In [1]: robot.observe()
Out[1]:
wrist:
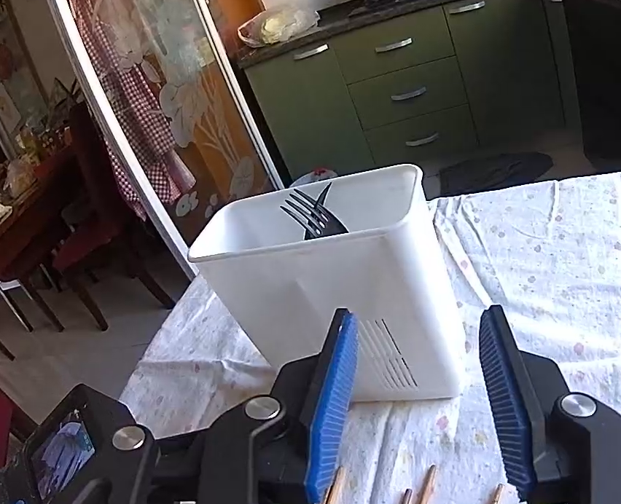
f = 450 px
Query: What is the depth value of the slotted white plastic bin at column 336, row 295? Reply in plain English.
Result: The range from the camera to the slotted white plastic bin at column 336, row 295 is 0.25 m.
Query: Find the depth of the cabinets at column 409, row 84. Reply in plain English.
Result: The camera is separated from the cabinets at column 409, row 84 by 1.74 m.
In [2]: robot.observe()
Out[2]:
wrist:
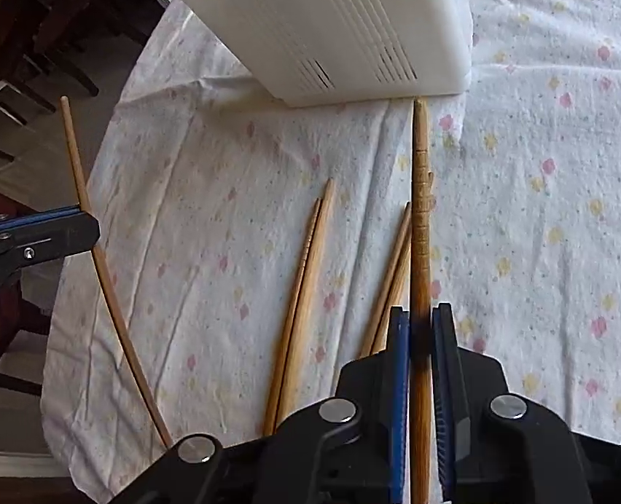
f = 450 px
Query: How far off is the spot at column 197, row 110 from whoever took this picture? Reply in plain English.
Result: Along the camera's viewing axis, the spot at column 197, row 110 is 0.36 m out.
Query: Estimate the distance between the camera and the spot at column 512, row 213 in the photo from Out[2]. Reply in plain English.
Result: The camera is separated from the spot at column 512, row 213 in the photo from Out[2] by 0.22 m.
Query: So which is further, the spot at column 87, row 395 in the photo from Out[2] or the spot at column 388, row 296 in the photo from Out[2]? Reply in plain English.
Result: Of the pair the spot at column 87, row 395 in the photo from Out[2] and the spot at column 388, row 296 in the photo from Out[2], the one farther out is the spot at column 87, row 395 in the photo from Out[2].
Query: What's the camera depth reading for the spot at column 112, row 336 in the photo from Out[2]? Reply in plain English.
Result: The distance from the camera to the spot at column 112, row 336 in the photo from Out[2] is 0.34 m.
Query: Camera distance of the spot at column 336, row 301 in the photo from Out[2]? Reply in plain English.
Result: The scene depth at the spot at column 336, row 301 in the photo from Out[2] is 0.25 m.
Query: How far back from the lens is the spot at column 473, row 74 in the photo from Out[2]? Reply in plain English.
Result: The photo places the spot at column 473, row 74 in the photo from Out[2] at a depth of 0.25 m.
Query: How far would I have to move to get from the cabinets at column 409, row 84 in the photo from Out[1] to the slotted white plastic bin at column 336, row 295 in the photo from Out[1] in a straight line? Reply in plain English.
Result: distance from the cabinets at column 409, row 84 in the photo from Out[1] to the slotted white plastic bin at column 336, row 295 in the photo from Out[1] is roughly 1.69 m
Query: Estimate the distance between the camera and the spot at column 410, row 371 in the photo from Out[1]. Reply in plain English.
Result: The depth of the spot at column 410, row 371 in the photo from Out[1] is 0.29 m.
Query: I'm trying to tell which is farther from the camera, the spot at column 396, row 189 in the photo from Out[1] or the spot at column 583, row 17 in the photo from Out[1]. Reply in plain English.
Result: Depth comparison of the spot at column 396, row 189 in the photo from Out[1] and the spot at column 583, row 17 in the photo from Out[1]: the farther is the spot at column 583, row 17 in the photo from Out[1].
